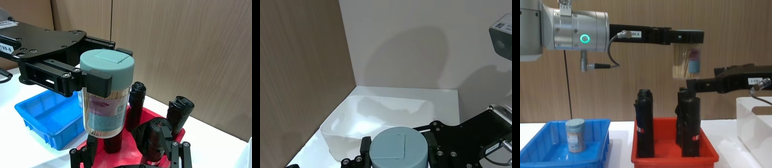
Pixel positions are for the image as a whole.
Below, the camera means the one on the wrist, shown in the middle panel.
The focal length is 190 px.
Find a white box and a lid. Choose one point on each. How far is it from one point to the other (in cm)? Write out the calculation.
White box: pixel (380, 122), depth ≈ 67.6 cm
Lid: pixel (399, 150), depth ≈ 16.9 cm
Offset in the image plane ≈ 9.5 cm
Depth offset = 67.6 - 16.9 = 50.7 cm
Straight-line distance = √(offset in the image plane² + depth offset²) = √(9.5² + 50.7²) = 51.6 cm
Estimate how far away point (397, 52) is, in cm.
83.1
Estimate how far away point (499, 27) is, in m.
0.181
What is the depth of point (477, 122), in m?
0.253
